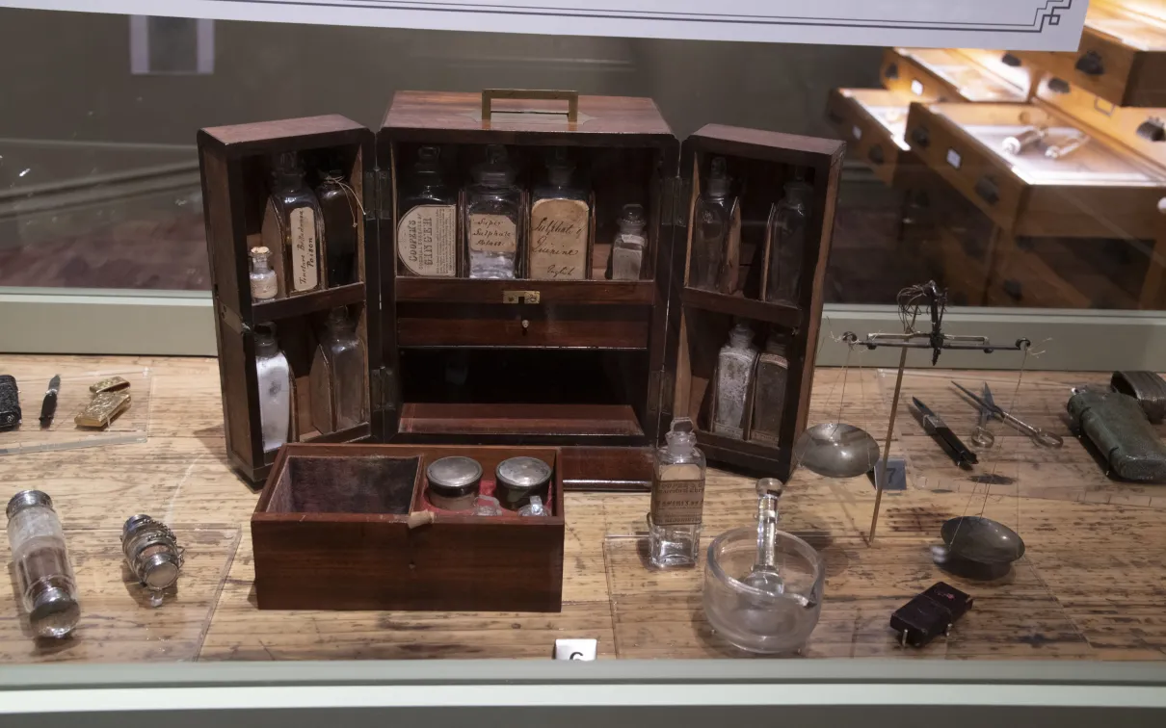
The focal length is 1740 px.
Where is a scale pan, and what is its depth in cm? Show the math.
Position in the image: (836, 450)
Edge pixels: (794, 448), (877, 454)
Size in the image = √((877 - 794)² + (454 - 448)²) = 83 px
True size ≈ 5.3 cm
Distance from the camera = focal length · true size / size in the image = 1740 · 5.3 / 83 = 111.1 cm
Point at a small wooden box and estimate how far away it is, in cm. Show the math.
Position in the image: (377, 542)
Edge pixels: (251, 521), (561, 551)
Size in the image = √((561 - 251)² + (551 - 521)²) = 311 px
True size ≈ 18.9 cm
Distance from the camera = focal length · true size / size in the image = 1740 · 18.9 / 311 = 105.7 cm
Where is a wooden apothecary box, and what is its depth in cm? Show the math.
Position in the image: (526, 325)
Edge pixels: (214, 273), (820, 298)
Size in the image = √((820 - 214)² + (298 - 273)²) = 607 px
True size ≈ 41.3 cm
Distance from the camera = focal length · true size / size in the image = 1740 · 41.3 / 607 = 118.4 cm
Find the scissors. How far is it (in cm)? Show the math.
Position in the image: (1010, 418)
Edge pixels: (951, 382), (1059, 446)
Size in the image = √((1059 - 951)² + (446 - 382)²) = 126 px
True size ≈ 8.9 cm
Distance from the camera = focal length · true size / size in the image = 1740 · 8.9 / 126 = 122.9 cm
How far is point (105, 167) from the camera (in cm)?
133.3
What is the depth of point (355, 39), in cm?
123.0
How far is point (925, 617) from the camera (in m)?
1.035
